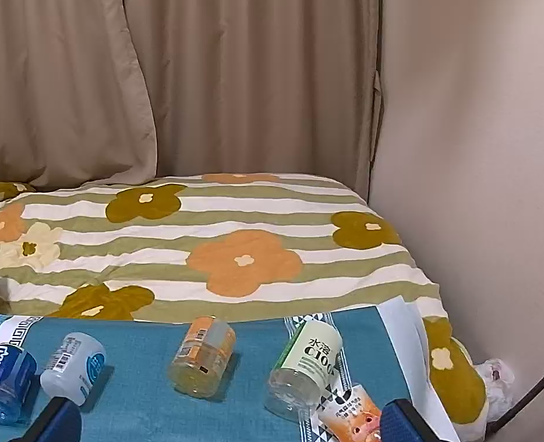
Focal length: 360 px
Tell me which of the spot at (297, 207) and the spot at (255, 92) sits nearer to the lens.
the spot at (297, 207)
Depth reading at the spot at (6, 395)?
around 0.28 m
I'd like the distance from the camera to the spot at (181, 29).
around 1.21 m
